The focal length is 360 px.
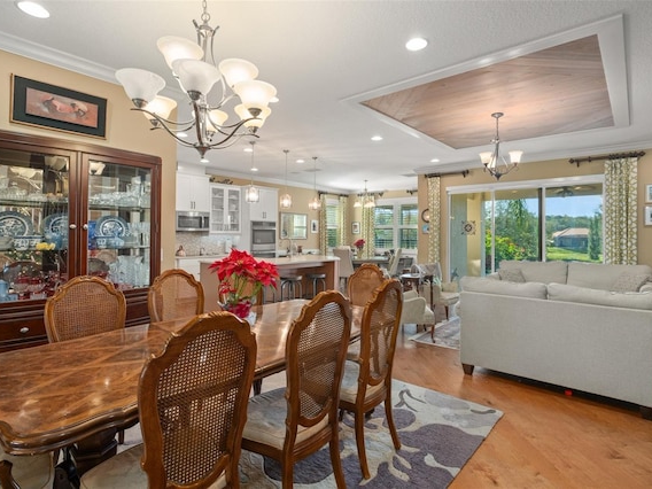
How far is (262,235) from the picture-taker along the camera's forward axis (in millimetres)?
8089

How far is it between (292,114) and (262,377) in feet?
10.7

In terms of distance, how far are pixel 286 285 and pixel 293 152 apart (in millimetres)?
2163

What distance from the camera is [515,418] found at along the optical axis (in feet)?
8.66

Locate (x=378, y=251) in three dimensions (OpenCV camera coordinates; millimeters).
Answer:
(1506, 214, 10390)

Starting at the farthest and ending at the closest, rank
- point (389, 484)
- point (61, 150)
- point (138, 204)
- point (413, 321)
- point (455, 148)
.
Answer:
1. point (455, 148)
2. point (413, 321)
3. point (138, 204)
4. point (61, 150)
5. point (389, 484)

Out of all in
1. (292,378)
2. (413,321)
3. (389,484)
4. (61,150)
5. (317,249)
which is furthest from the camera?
(317,249)

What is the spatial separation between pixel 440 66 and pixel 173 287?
2660 millimetres

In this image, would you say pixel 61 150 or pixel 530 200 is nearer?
pixel 61 150

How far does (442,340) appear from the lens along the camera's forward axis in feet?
14.9

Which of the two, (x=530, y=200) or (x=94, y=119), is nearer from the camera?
(x=94, y=119)

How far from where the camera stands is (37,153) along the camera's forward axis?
8.61ft

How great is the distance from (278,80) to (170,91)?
99 cm

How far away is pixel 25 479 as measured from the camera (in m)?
1.33

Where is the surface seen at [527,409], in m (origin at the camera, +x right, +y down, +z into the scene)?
(1.57, 1.28, 2.79)

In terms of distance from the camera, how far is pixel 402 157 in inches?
253

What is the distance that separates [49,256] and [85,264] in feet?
0.77

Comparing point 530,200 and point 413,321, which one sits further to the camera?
point 530,200

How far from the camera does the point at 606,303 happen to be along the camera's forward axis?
2.78 m

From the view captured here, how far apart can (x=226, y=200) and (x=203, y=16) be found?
5486 millimetres

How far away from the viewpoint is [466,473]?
2029 millimetres

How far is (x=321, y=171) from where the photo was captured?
773 cm

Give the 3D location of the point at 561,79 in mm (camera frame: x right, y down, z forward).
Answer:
(2119, -1478, 3212)
